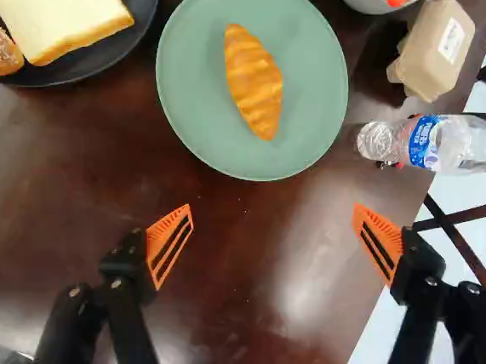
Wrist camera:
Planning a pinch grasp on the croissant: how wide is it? about 6.5 centimetres
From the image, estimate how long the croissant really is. about 13.7 centimetres
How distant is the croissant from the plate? about 9.0 centimetres
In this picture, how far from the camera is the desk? about 30.6 centimetres
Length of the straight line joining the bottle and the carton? about 17.9 centimetres
